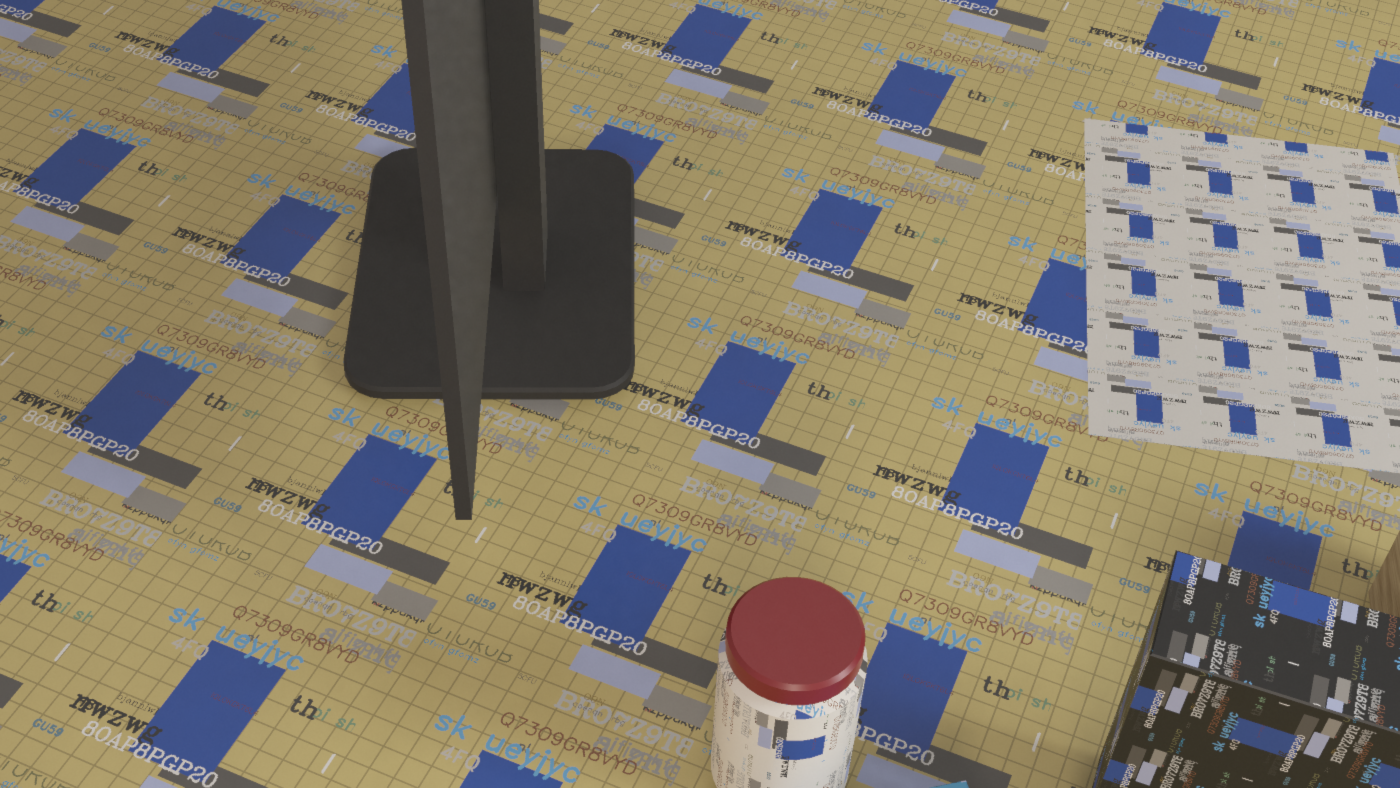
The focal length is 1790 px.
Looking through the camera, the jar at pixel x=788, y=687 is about seventy-seven centimetres away.
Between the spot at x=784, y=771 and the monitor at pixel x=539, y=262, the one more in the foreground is the spot at x=784, y=771.
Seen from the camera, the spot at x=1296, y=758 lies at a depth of seventy-four centimetres.
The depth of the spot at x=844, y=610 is eighty centimetres.
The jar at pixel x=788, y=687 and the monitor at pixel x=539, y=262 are thirty-nine centimetres apart.
